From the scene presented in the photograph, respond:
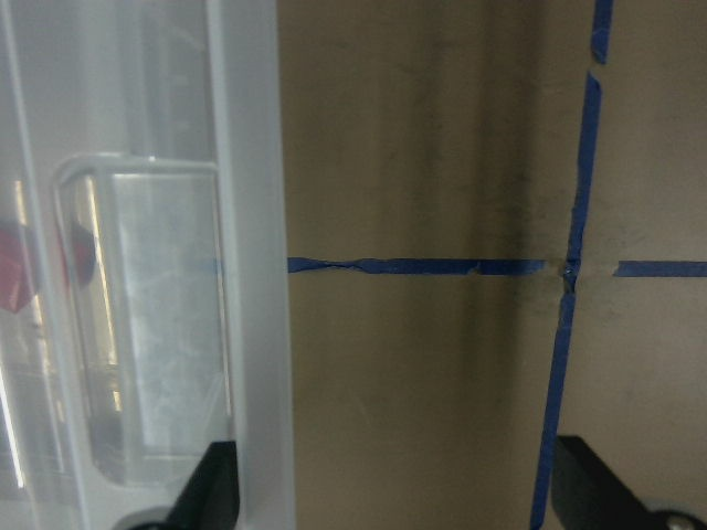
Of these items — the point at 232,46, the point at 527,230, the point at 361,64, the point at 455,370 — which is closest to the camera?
the point at 232,46

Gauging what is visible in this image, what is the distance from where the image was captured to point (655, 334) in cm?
33.1

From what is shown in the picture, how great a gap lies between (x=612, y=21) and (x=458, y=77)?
90 millimetres

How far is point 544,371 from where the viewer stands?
1.101 ft

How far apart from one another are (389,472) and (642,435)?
6.91 inches

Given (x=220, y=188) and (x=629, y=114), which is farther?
(x=629, y=114)

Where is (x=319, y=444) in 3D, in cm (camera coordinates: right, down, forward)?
(-2.7, 12.4, 34.5)

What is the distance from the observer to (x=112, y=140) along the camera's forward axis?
0.25 metres

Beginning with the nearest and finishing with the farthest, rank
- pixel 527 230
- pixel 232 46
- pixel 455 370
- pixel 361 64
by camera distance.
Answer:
pixel 232 46 < pixel 361 64 < pixel 527 230 < pixel 455 370

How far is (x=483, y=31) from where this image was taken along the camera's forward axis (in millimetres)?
284

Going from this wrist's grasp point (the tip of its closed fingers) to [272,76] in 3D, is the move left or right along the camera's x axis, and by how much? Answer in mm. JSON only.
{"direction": "left", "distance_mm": 35}

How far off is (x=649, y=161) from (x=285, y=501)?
278 mm

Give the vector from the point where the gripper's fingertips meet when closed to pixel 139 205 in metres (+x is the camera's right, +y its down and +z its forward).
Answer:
(-0.120, -0.088, 0.092)

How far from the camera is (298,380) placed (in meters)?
0.33

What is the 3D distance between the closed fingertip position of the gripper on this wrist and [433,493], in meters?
0.23

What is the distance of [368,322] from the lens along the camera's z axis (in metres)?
0.32

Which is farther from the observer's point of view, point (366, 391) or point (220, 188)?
point (366, 391)

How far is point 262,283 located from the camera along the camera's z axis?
0.14 meters

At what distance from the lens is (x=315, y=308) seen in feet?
1.05

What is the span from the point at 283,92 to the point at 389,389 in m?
0.20

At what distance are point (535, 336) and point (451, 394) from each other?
0.07 m

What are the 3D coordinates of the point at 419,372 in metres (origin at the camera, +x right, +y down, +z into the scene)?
(0.039, 0.073, 0.334)

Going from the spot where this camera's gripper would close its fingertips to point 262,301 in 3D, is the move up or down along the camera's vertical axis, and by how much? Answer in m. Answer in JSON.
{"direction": "up", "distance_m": 0.048}

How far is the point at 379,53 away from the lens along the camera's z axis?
0.936 ft

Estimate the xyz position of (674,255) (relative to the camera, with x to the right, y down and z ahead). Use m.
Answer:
(0.196, -0.004, 0.318)

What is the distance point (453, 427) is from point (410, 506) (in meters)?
0.07
